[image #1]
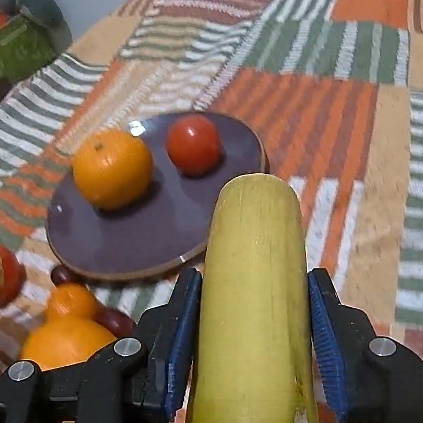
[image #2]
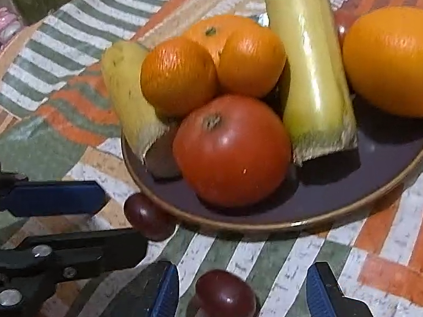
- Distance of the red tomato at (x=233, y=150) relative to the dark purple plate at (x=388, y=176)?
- Around 6.8 cm.
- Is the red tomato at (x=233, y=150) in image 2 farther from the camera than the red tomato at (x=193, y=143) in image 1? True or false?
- False.
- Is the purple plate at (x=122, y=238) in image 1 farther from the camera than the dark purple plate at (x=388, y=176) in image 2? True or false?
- True.
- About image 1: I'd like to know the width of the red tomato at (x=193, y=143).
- Around 4.5 cm.
